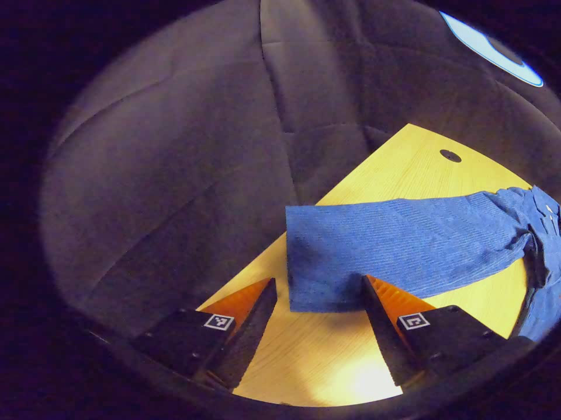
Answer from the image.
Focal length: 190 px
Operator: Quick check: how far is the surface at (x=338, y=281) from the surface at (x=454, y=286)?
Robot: 11.9 cm
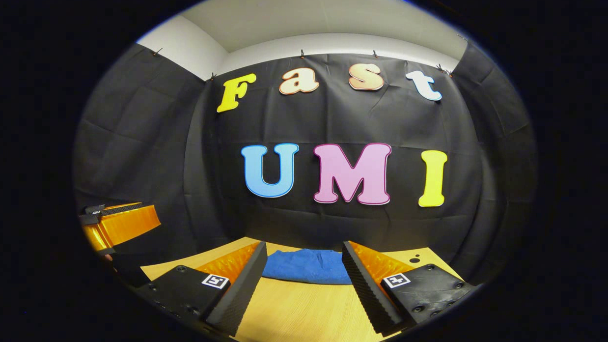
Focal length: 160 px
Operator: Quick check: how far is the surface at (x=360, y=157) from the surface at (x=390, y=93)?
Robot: 44.9 cm
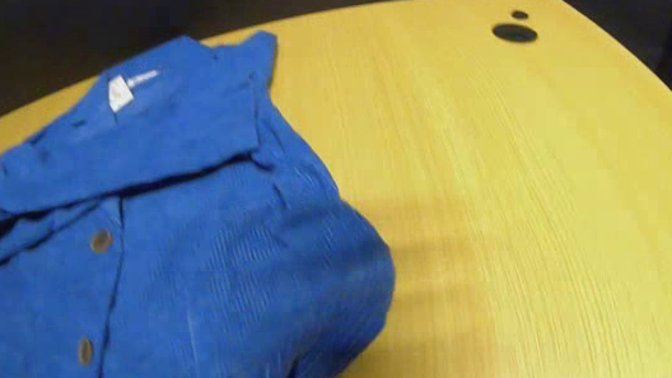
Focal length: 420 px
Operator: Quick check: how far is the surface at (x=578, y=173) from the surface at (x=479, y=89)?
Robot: 13.6 cm
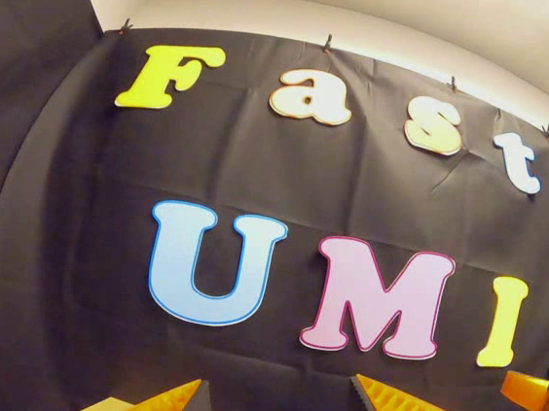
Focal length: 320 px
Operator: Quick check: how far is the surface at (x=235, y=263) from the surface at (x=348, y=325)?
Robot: 28.0 cm
